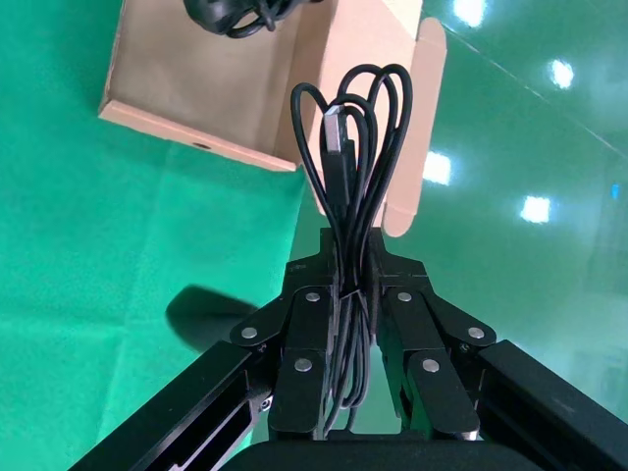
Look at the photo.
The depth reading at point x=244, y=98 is 43.3cm.
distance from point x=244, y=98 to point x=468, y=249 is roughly 39.9cm
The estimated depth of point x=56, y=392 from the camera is 36.2cm.
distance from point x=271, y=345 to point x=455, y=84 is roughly 59.4cm
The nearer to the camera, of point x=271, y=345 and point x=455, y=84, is point x=271, y=345.
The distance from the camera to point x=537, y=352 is 75.8cm.
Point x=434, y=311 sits 10.7cm from the camera.
